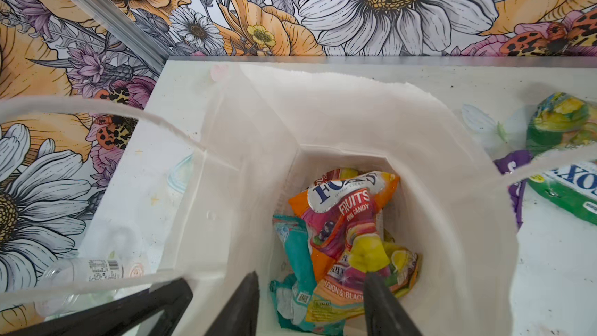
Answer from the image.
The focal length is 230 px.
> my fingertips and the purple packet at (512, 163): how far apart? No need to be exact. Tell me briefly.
Measured from the fingertips, the purple packet at (512, 163) is 13 in away.
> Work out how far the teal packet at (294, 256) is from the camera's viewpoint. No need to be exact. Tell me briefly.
In this image, the depth of the teal packet at (294, 256) is roughly 10 in.
